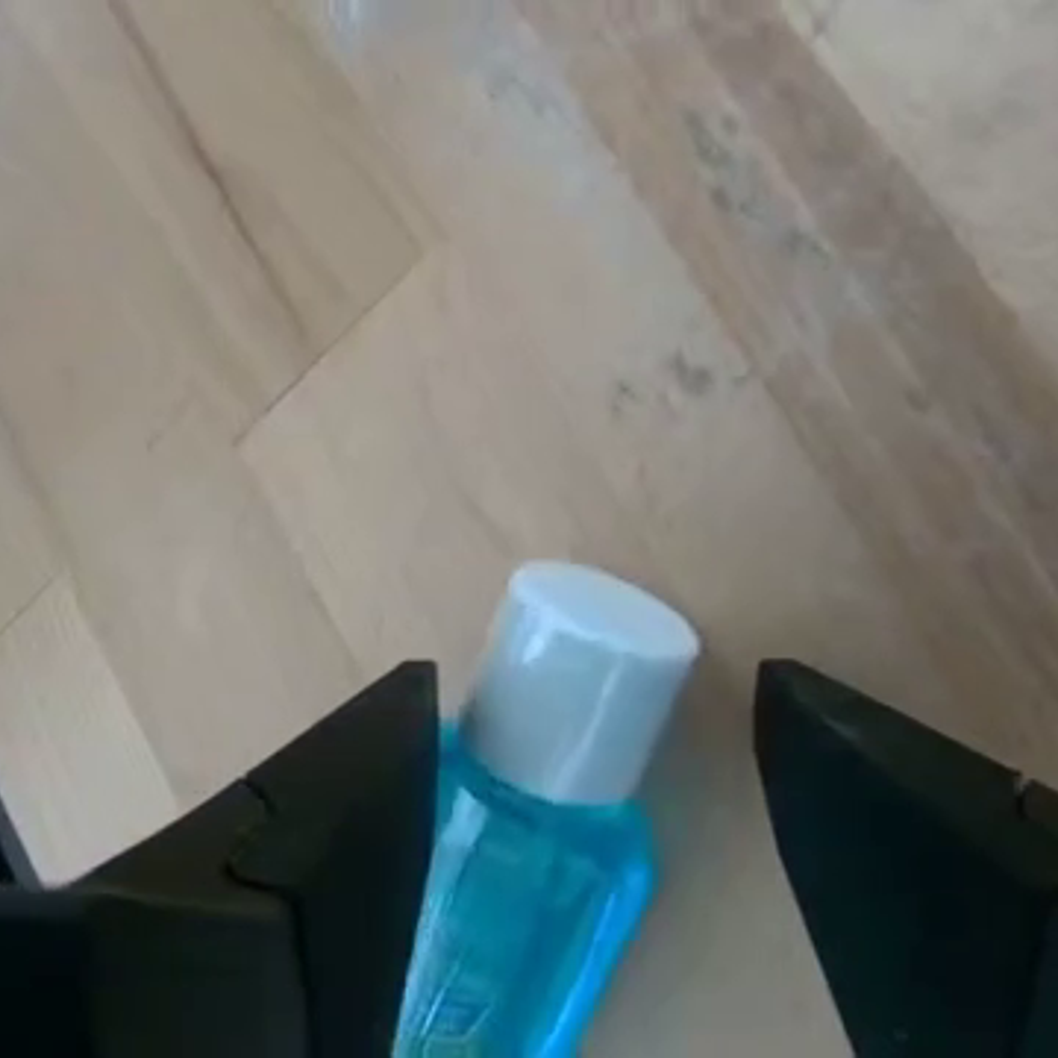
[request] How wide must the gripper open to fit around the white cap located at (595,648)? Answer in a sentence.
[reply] That'd be about 2 cm.
